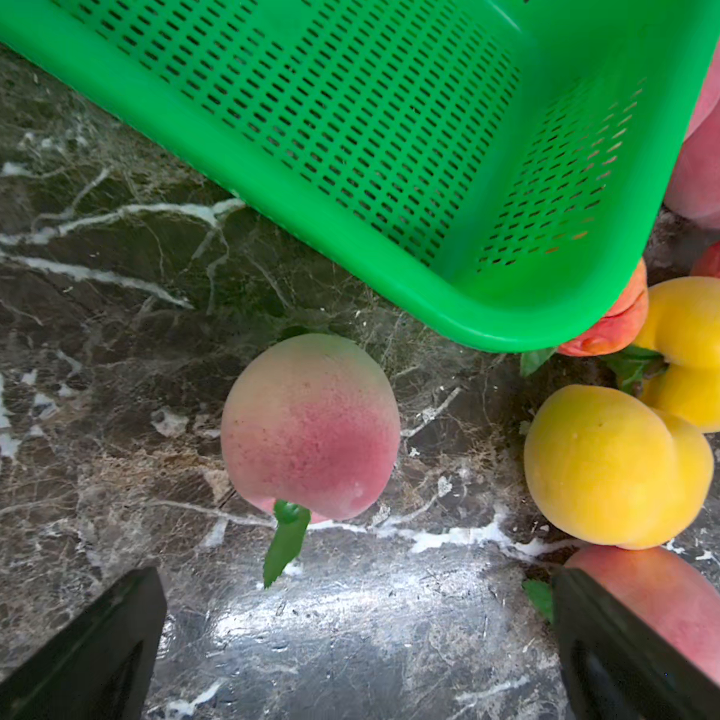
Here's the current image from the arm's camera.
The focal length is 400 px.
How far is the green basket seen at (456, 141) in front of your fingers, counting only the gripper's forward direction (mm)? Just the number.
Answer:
214
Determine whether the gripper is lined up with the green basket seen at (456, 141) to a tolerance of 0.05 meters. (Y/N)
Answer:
N
